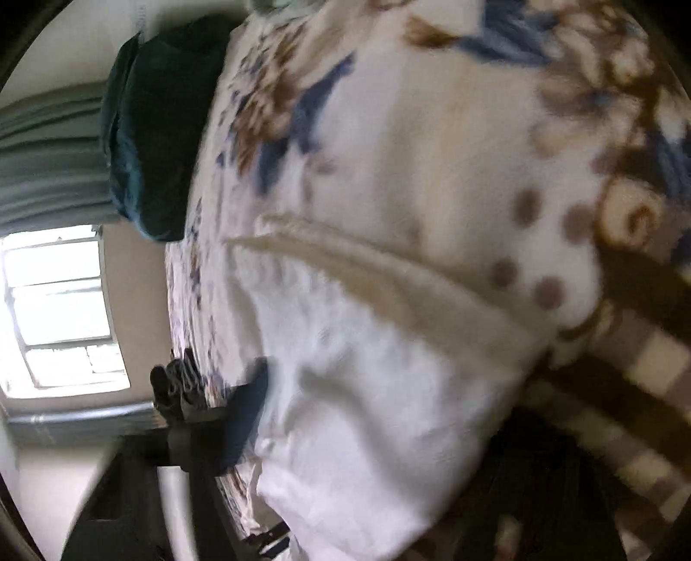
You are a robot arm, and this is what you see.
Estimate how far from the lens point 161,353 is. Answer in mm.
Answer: 1716 millimetres, roughly.
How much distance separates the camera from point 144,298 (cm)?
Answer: It's about 147.7 centimetres away.
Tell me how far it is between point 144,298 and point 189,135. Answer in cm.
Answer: 155.4 centimetres
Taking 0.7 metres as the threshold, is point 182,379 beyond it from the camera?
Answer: Nope.
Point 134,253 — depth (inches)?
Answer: 51.9 inches.
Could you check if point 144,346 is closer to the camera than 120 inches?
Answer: Yep.
